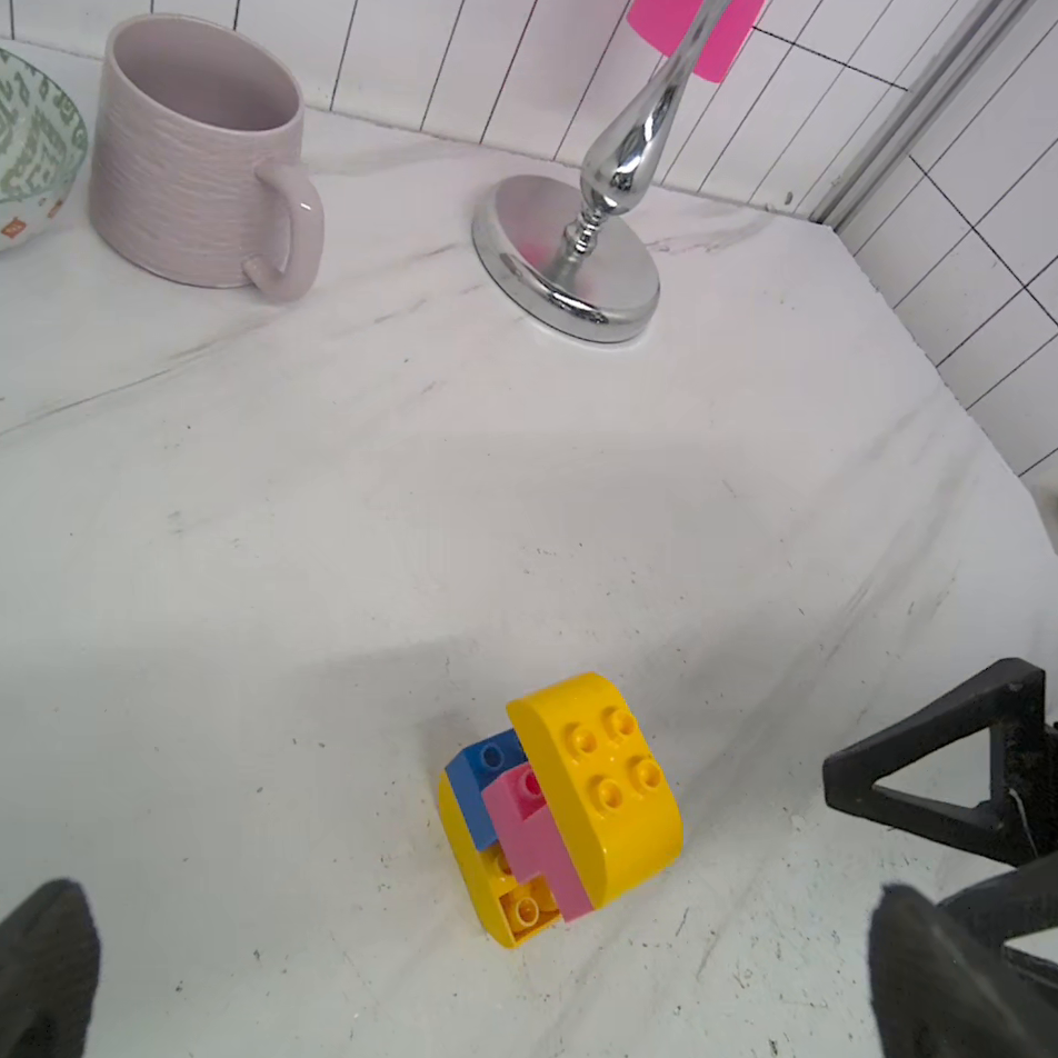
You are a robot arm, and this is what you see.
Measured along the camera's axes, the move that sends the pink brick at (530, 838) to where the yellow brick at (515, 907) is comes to 0.4 cm to the left, 3.3 cm down and 2.3 cm forward.
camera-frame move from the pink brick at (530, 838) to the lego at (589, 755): 1.7 cm to the right, 3.1 cm up and 1.8 cm back
